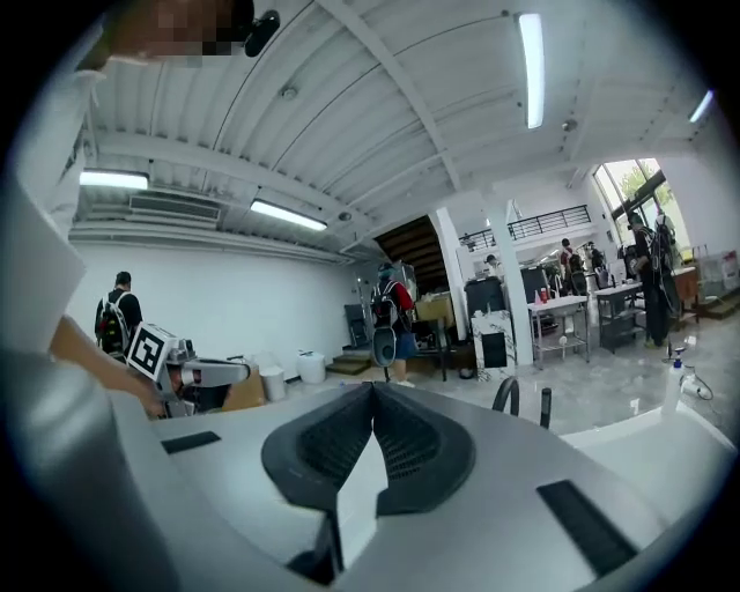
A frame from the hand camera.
the point at column 350, row 326-the point at column 263, row 169 closer to camera ... point at column 263, row 169
foreground pick, the point at column 332, row 146 vs the point at column 466, row 156 ... point at column 332, row 146
the point at column 508, row 339–the point at column 332, row 146 distance (metres) ... 2.99
straight-line distance the point at column 350, row 326 to the point at column 263, row 169 (metres) ... 3.72
the point at column 287, row 325–the point at column 508, row 168 distance (metres) ... 4.72
